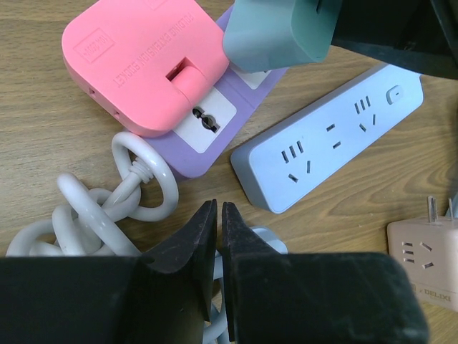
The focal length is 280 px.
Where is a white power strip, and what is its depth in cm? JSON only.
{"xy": [280, 165], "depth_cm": 16.4}
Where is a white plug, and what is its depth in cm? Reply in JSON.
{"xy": [422, 243], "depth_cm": 20.7}
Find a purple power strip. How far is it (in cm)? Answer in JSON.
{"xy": [188, 164], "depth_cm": 13.8}
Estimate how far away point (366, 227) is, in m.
0.23
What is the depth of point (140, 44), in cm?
11.7
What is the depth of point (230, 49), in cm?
13.0
